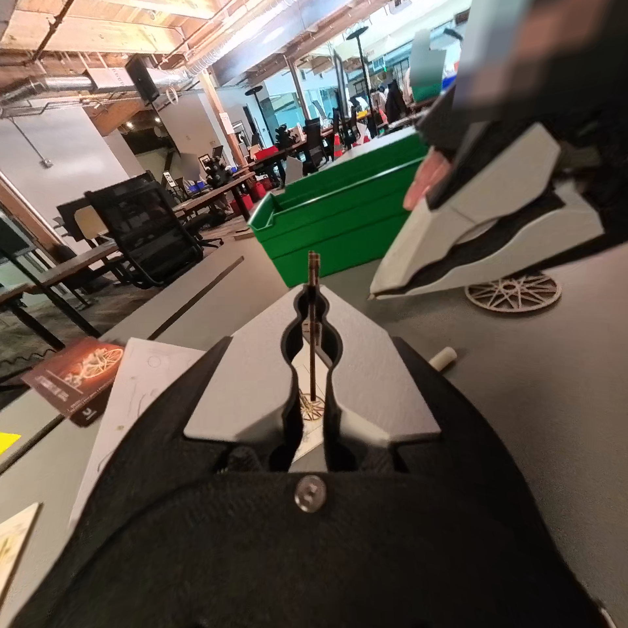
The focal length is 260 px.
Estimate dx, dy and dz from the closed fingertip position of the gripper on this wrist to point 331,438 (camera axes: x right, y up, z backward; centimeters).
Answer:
(1.2, -9.8, -2.3)

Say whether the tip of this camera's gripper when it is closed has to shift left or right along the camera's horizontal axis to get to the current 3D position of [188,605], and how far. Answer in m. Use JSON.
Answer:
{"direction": "left", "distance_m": 0.018}

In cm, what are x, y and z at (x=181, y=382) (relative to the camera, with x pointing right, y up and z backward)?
(-3.9, -2.0, -7.8)

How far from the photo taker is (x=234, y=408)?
0.230ft

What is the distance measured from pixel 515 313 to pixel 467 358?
60 millimetres

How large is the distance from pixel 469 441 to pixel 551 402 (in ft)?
0.43

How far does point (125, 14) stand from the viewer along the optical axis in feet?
14.18

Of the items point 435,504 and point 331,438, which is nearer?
point 435,504

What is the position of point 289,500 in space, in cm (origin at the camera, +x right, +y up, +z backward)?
(-0.5, -3.5, -4.9)

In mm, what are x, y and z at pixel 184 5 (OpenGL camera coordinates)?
(-2063, 4935, -4213)

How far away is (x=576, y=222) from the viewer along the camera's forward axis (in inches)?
4.26

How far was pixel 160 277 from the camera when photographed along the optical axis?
1923 millimetres

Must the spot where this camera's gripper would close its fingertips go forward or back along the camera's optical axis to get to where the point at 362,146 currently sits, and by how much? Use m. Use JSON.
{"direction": "forward", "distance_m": 1.318}

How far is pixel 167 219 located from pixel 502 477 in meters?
2.28

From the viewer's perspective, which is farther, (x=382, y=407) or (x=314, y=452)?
(x=314, y=452)

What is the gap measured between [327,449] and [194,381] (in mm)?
123

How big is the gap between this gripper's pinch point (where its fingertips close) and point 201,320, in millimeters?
294

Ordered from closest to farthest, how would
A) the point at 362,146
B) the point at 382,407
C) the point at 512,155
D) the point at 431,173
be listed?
1. the point at 382,407
2. the point at 512,155
3. the point at 431,173
4. the point at 362,146

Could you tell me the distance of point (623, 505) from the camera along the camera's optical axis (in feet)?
0.36

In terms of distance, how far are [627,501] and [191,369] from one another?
18.3 centimetres

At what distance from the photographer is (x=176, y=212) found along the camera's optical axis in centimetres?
237.2

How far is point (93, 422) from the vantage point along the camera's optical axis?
0.28m

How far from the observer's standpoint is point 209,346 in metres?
0.33

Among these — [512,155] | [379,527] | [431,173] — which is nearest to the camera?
[379,527]

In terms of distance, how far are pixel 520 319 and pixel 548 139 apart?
0.15 meters

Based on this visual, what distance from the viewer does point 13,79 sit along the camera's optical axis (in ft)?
13.18

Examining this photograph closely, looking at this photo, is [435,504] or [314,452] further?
[314,452]
